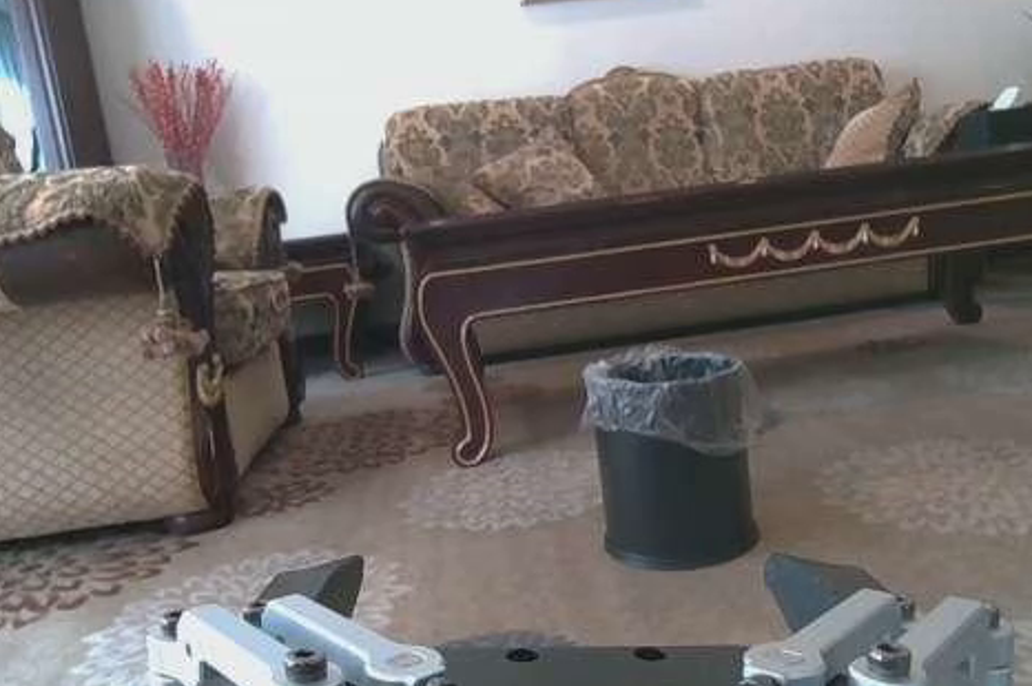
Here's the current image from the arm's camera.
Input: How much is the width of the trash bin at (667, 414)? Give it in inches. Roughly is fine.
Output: 8
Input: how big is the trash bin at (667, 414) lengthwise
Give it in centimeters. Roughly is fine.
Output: 33
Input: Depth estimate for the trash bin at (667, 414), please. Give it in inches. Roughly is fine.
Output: 45
